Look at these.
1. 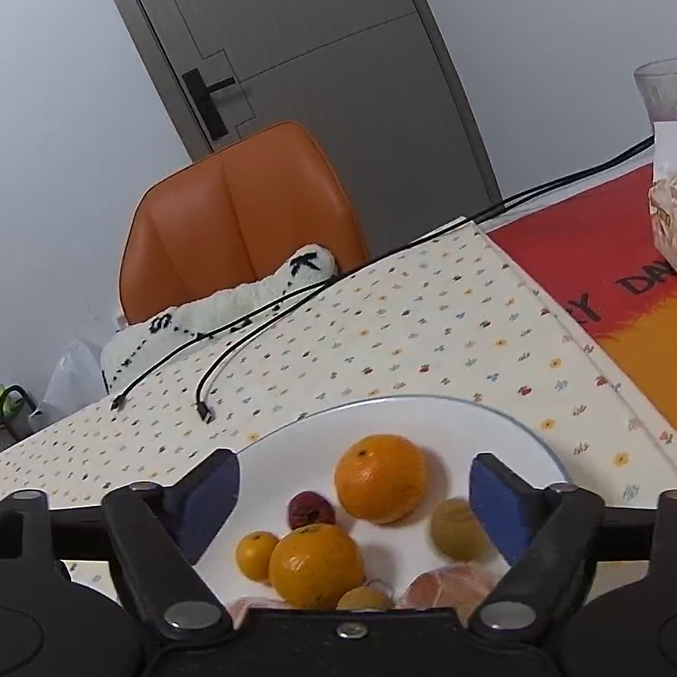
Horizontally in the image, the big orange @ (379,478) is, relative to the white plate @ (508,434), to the left.
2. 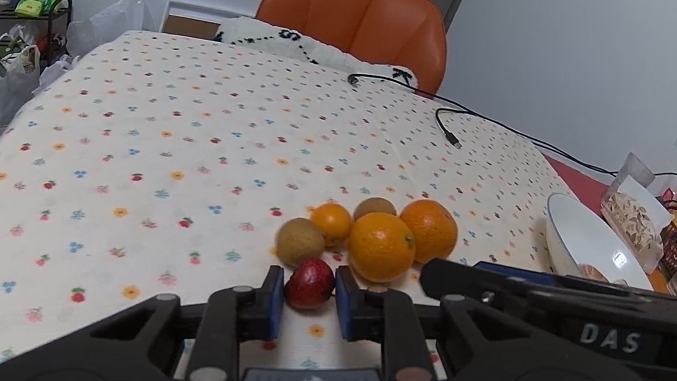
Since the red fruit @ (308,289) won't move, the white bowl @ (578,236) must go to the left in the image to meet it.
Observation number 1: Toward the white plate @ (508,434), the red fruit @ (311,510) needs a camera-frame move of 83 mm to the right, 40 mm up and 24 mm back.
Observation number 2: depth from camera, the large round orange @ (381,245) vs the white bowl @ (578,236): closer
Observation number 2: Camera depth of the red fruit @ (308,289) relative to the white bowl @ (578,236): closer.
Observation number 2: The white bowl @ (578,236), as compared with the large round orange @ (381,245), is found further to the right in the image.
